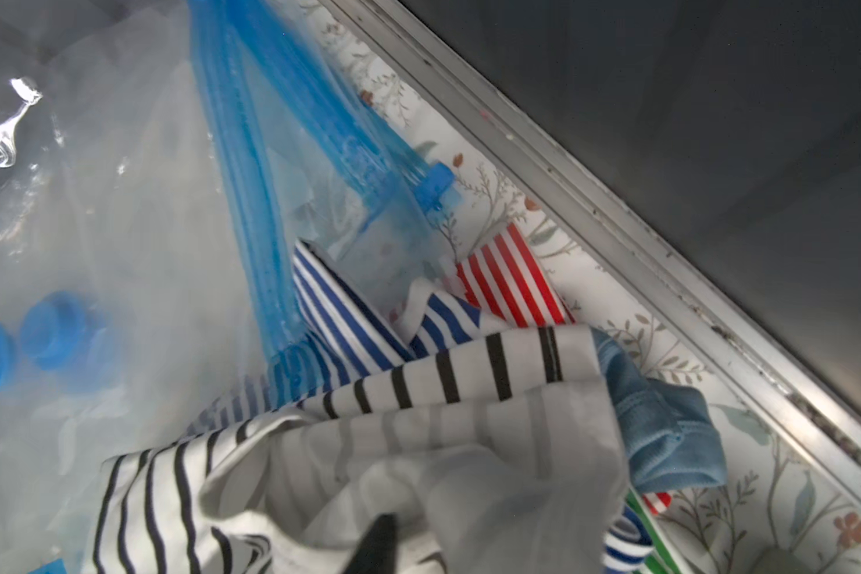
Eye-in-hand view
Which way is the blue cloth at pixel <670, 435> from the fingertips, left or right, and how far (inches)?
Right by 3.1 in.

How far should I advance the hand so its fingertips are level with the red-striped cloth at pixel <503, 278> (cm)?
13.9 cm.

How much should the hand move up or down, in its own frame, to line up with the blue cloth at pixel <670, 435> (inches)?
Down by 0.8 in.

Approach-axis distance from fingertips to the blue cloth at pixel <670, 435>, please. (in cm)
5.7 cm.

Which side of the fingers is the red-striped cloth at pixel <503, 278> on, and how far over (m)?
Right by 0.018 m.

